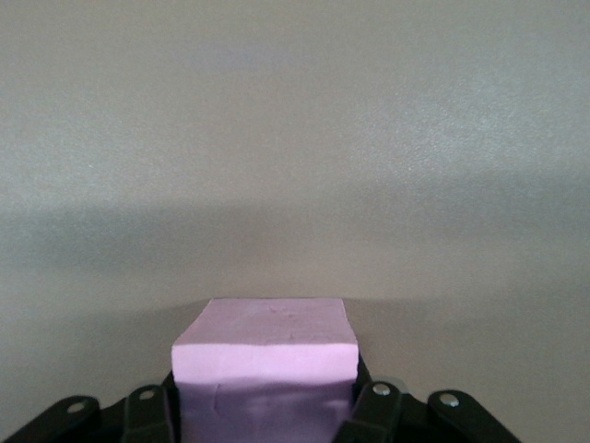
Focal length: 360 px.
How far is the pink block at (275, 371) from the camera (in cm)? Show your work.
Real size ~ 6.0 cm
Endpoints: (172, 371), (356, 371)
Size in the image = 356 - 172 = 184 px
Distance = focal length * real size / size in the image = 360 * 6.0 / 184 = 11.7 cm
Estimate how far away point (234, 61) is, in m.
0.16
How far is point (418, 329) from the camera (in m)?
0.17
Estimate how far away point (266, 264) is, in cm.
17.2
